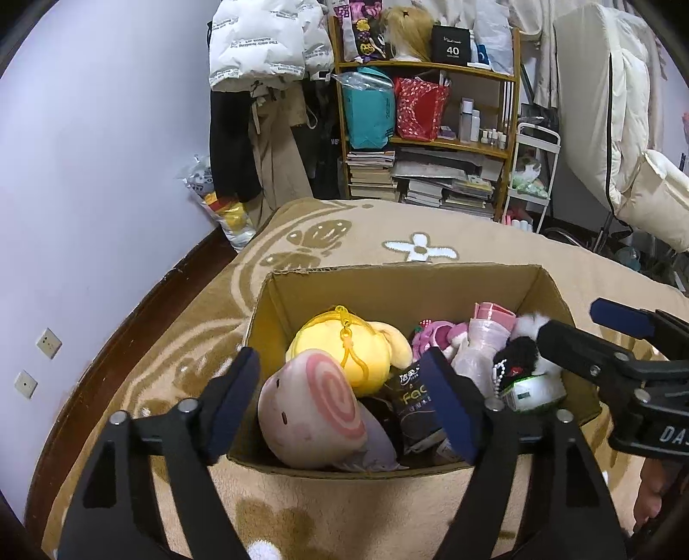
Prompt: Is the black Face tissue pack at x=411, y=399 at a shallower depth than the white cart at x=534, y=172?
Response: yes

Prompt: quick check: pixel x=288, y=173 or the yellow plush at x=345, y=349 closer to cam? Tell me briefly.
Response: I'd say the yellow plush at x=345, y=349.

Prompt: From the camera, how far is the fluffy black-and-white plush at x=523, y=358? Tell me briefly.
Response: I'd say 15.6 cm.

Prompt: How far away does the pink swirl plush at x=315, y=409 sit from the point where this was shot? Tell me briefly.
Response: Approximately 13.7 cm.

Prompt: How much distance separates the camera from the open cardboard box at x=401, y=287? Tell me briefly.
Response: About 20.9 cm.

